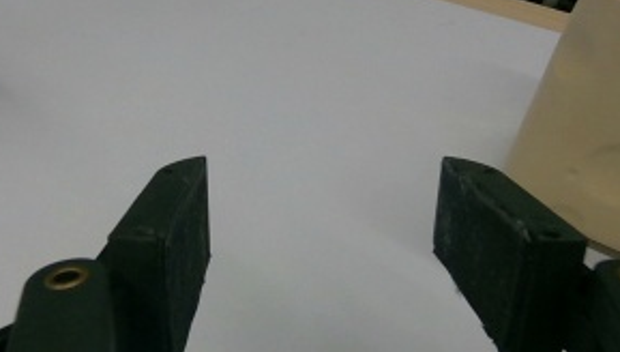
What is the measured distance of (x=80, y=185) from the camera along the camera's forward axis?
230 mm

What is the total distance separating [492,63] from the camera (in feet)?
1.088

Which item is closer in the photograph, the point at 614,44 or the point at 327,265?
the point at 614,44

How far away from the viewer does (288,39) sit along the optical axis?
343mm

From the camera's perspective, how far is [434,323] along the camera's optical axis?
191 millimetres

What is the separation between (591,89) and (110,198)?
212 mm

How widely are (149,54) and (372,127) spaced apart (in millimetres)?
166

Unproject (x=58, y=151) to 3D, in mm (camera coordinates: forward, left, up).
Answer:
(246, 137, 13)

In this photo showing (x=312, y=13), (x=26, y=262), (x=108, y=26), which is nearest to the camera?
(x=26, y=262)

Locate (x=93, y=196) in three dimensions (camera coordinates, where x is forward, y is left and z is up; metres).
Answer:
(0.226, 0.108, -0.010)

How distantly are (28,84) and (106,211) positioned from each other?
0.131 meters

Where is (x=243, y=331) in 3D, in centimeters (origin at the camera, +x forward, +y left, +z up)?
(18.3, 2.6, -6.1)

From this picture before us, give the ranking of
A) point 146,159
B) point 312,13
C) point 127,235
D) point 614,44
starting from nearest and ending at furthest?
point 127,235 → point 614,44 → point 146,159 → point 312,13

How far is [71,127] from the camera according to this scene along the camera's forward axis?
0.261 m

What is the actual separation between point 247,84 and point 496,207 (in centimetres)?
23.9

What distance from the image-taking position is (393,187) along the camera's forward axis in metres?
0.242

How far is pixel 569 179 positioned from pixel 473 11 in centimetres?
23.0

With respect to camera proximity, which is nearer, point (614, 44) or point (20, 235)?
point (614, 44)

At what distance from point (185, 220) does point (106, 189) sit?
0.171 metres

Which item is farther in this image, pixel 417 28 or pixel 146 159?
pixel 417 28

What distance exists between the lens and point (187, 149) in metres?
0.254

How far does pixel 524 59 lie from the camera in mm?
338

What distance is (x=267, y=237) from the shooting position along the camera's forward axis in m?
0.215
